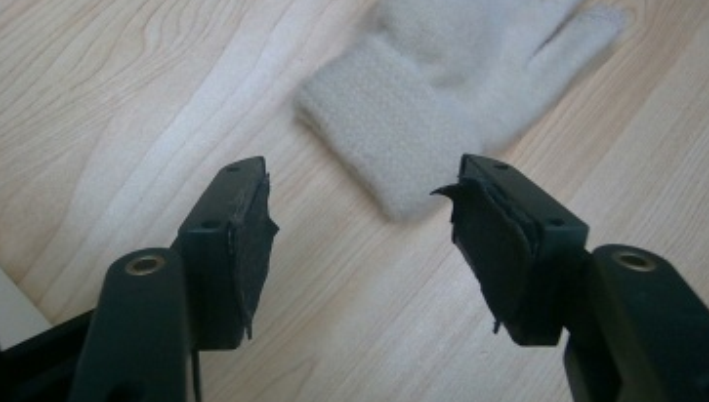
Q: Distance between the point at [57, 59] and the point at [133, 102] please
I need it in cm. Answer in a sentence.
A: The distance from the point at [57, 59] to the point at [133, 102] is 4.1 centimetres.
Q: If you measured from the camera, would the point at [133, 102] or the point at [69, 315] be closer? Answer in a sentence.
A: Between the point at [133, 102] and the point at [69, 315], the one closer to the camera is the point at [69, 315].
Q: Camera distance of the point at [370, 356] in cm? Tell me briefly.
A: The point at [370, 356] sits 17.1 centimetres from the camera.
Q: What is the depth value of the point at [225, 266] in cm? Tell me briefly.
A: The camera depth at the point at [225, 266] is 7.8 centimetres.
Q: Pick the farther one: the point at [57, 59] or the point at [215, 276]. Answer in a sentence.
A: As for the point at [57, 59] and the point at [215, 276], the farther away is the point at [57, 59].
